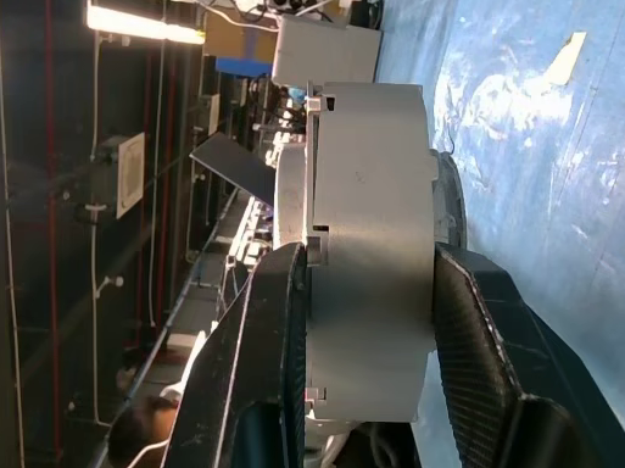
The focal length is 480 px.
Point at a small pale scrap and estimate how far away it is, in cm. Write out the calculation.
Location: (562, 59)
Endpoints: (552, 84), (585, 32)
Span in pixels = √((585 - 552)² + (84 - 32)²) = 62 px
Real span ≈ 2.5 cm
Depth = focal length · real span / span in pixels = 480 · 2.5 / 62 = 19.4 cm
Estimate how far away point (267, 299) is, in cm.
7.4
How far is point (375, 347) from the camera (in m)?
0.096
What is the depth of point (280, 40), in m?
0.808
